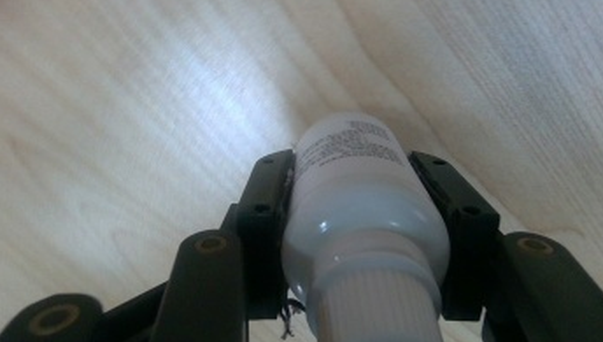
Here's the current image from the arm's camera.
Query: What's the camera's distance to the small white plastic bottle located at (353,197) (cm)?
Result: Somewhere near 7.1 centimeters.
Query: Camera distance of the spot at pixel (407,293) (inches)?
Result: It's 2.4 inches away.
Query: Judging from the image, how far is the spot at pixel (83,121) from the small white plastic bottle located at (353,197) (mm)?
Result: Looks like 103 millimeters.
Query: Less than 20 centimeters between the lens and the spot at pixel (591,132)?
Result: yep
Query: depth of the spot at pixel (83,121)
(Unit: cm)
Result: Looks like 12.8 centimeters.
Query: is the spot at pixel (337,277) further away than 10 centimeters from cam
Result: nope
